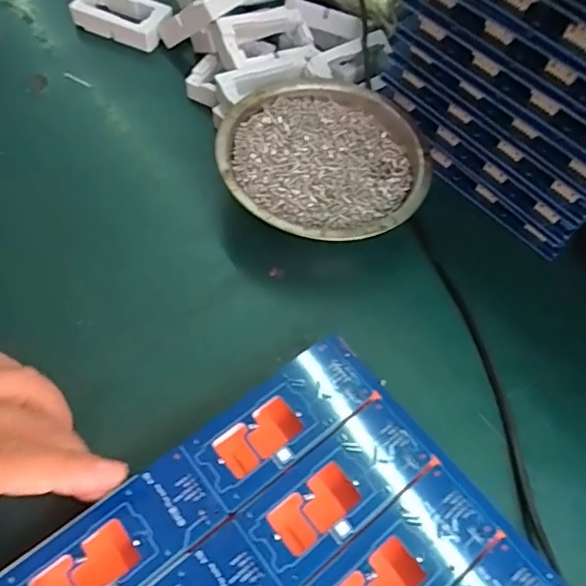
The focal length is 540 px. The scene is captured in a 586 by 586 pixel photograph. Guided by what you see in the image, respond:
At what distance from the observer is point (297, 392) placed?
267mm

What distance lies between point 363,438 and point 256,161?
6.77 inches

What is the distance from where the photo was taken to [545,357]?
32.3cm

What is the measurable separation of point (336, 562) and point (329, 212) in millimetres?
184

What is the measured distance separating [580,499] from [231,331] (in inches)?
7.97

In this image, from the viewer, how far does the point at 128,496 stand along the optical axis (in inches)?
9.40

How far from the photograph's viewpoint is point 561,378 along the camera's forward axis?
316mm

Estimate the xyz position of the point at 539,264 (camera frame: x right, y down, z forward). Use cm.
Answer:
(16.4, -1.9, 36.0)

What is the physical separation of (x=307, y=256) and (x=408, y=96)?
0.14m

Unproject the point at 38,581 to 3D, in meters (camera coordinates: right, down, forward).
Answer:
(-0.108, 0.123, 0.230)

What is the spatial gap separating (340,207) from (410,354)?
0.310 feet

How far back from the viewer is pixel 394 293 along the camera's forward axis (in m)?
0.33

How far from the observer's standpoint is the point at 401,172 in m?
0.34

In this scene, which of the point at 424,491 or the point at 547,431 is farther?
the point at 547,431

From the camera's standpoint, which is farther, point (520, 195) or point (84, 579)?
point (520, 195)

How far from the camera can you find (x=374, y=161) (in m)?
0.34

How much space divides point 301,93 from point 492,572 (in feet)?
0.96

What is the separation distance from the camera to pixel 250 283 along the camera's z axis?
1.066 feet

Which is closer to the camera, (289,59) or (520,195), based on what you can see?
(520,195)

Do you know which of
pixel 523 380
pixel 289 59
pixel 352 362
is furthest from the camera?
pixel 289 59

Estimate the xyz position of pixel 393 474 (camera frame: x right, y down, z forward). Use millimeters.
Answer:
(47, 85, 253)

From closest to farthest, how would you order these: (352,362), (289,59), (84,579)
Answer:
(84,579)
(352,362)
(289,59)

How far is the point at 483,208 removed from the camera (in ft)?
1.23
